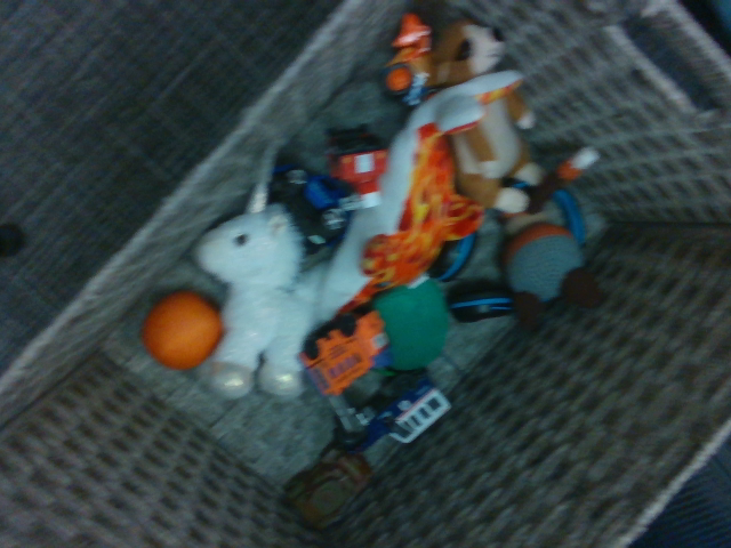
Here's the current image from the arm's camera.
* **range to the toy car at (343, 356):** 24.5 in
* **pixel (530, 282) depth from viewpoint:** 26.8 in
* **pixel (221, 256) camera depth:** 24.1 in
